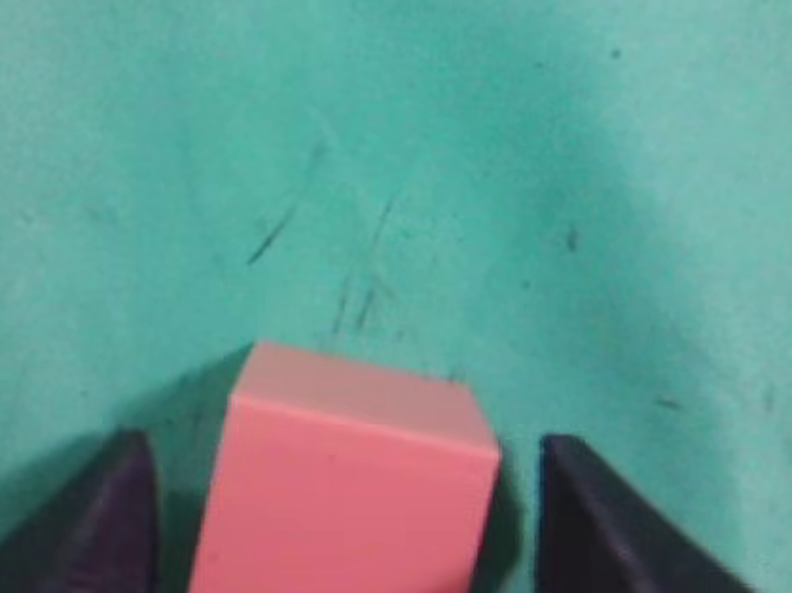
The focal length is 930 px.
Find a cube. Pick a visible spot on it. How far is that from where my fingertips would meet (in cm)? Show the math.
Where the fingertips would meet: at (340, 433), depth ≈ 12.1 cm
Cube: at (355, 470), depth ≈ 10.5 cm
Forward = object depth − fingertip depth = 10.5 − 12.1 = -1.6 cm
Right of the fingertips ≈ 0.2 cm
Down from the fingertips ≈ 0.1 cm
Straight-line distance = √(forward² + right² + down²) = √((-1.6)² + 0.2² + 0.1²) = 1.6 cm
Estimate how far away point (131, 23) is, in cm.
13.4
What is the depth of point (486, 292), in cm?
13.5
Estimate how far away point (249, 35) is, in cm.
13.6
